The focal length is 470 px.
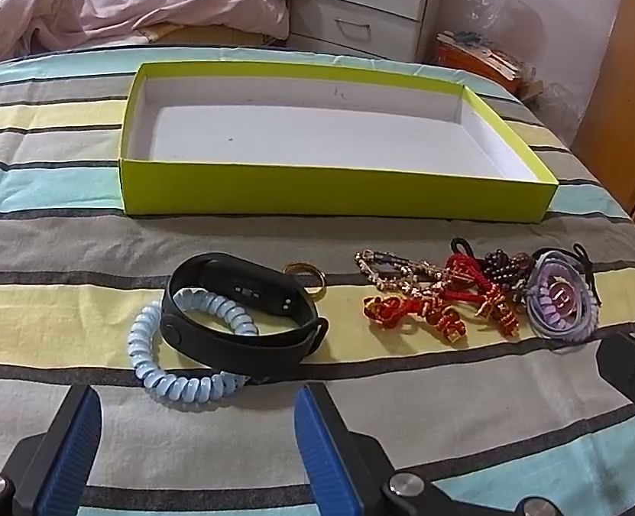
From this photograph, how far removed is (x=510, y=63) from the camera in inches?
55.96

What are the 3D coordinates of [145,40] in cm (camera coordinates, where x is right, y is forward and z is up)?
(-32.5, 83.1, 44.7)

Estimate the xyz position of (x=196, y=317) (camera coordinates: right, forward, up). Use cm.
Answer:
(-5.1, 19.4, -2.6)

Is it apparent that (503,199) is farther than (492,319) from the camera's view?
Yes

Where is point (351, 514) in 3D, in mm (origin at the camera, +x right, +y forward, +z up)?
(8, 76, -45)

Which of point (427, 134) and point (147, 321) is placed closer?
point (147, 321)

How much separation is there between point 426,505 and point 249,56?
0.434 m

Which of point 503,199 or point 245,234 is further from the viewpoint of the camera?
point 503,199

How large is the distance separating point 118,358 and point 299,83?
0.272 m

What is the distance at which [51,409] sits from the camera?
147mm

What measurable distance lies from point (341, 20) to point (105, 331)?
1273 mm

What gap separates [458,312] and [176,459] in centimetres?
15.3

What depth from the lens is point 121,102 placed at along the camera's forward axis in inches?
13.13

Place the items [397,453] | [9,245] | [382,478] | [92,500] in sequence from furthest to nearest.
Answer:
[9,245], [397,453], [92,500], [382,478]

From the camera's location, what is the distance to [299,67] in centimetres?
35.7

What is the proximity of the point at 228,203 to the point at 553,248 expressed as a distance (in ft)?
0.705

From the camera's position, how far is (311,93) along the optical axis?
1.212ft

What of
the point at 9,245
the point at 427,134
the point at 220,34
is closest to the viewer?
the point at 9,245

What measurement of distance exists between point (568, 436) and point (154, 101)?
349 mm

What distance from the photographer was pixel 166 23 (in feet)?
2.905

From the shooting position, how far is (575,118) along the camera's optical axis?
4.953 feet

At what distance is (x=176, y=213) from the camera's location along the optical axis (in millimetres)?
244

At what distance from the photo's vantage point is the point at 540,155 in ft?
1.313
